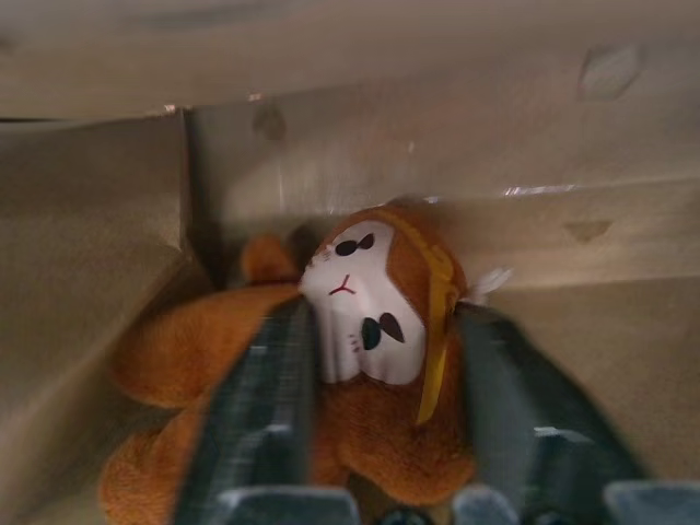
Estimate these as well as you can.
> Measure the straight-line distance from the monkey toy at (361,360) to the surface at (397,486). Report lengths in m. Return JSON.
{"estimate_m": 0.026}
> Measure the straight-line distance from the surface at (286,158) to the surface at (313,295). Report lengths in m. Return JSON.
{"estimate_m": 0.078}
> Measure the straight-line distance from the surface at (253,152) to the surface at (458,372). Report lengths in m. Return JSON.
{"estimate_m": 0.113}
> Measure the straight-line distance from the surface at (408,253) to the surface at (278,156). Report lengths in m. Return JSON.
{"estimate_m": 0.083}
